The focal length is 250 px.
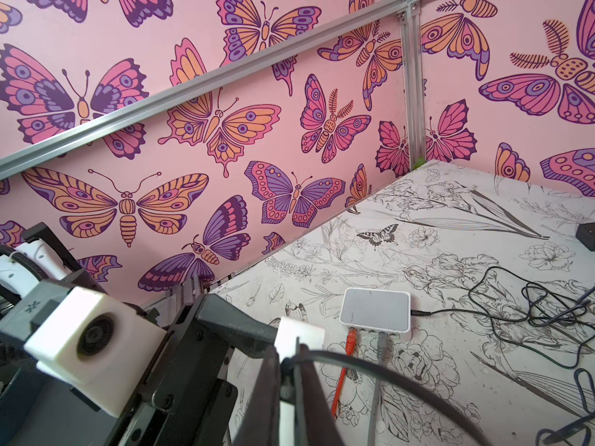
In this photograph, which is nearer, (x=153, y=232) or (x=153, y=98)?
(x=153, y=98)

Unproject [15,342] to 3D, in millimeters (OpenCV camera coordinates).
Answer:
(-127, 50, 108)

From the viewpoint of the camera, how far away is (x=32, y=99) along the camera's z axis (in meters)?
0.410

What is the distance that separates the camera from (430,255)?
481 millimetres

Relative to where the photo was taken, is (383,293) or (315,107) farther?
(315,107)

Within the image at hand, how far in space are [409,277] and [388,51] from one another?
0.530 m

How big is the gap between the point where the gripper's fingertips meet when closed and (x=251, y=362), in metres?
0.376

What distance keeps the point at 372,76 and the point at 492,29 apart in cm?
23.8

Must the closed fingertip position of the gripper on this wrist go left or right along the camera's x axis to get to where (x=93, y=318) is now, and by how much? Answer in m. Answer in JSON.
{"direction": "left", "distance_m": 0.090}

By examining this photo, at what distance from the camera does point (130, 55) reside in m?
0.442

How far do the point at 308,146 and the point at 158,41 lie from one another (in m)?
0.373

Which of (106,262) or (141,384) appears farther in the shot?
(106,262)

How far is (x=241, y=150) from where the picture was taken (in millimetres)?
582

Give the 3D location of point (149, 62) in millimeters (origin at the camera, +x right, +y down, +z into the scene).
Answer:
(-281, -286, 456)

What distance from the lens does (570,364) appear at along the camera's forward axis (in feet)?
1.003

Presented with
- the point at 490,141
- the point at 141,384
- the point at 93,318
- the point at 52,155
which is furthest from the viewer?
the point at 490,141

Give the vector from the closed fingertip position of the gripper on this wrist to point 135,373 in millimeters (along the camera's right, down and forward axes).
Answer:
(-96, 40, 59)

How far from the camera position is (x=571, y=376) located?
297mm

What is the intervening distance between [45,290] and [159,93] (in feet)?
1.461

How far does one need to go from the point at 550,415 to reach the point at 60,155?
772 mm

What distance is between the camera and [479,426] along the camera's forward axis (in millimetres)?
286

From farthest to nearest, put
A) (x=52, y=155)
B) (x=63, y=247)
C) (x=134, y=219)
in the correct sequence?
(x=134, y=219), (x=52, y=155), (x=63, y=247)

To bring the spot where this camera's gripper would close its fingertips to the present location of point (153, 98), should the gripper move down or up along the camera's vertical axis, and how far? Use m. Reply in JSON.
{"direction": "up", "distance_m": 0.268}

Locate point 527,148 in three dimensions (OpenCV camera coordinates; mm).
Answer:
(474, -145, 542)

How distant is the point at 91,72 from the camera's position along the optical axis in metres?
0.429

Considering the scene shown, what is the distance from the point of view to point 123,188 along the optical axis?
513mm

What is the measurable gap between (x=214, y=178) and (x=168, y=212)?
0.127 meters
